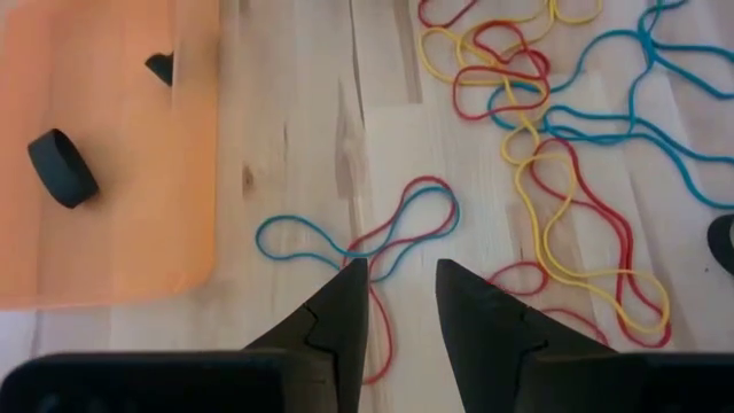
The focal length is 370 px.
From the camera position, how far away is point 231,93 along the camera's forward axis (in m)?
0.27

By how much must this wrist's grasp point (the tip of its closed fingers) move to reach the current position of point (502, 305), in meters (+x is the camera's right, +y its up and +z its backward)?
(0.017, 0.000, 0.035)

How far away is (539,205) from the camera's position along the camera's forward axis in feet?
0.81

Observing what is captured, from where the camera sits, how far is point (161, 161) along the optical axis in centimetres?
25.7

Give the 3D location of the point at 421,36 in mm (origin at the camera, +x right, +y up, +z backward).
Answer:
(38, 129, -275)

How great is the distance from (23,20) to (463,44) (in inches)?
13.29

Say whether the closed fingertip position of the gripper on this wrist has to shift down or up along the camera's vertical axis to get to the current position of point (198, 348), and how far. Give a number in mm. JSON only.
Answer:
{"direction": "down", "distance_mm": 68}

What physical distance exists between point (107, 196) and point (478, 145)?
25.8 centimetres

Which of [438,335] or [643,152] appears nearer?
[438,335]

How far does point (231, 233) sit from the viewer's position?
24.7cm

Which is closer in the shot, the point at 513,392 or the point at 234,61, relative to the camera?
the point at 513,392

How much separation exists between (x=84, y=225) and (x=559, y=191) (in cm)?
32.1

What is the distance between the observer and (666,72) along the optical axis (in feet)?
0.87

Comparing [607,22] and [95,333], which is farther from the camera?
[607,22]

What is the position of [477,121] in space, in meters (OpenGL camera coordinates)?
(0.075, 0.062, -0.260)

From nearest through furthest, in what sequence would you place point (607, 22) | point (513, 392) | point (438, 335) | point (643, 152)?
point (513, 392), point (438, 335), point (643, 152), point (607, 22)

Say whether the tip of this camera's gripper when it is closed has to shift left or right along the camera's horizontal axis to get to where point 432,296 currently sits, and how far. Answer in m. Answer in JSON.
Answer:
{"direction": "right", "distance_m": 0.030}

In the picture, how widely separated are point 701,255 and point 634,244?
42mm

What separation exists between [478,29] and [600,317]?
216 mm

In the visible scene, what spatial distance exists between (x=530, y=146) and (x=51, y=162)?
31.8cm

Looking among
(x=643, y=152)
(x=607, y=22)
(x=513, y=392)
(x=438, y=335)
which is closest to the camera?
(x=513, y=392)

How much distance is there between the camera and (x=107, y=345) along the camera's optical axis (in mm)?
232

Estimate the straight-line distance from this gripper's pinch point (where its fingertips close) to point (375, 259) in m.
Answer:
0.13

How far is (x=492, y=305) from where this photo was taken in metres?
0.07

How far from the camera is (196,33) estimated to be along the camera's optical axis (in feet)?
0.91

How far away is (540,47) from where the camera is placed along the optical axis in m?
0.27

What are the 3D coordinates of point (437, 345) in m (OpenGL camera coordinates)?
(0.041, -0.084, -0.229)
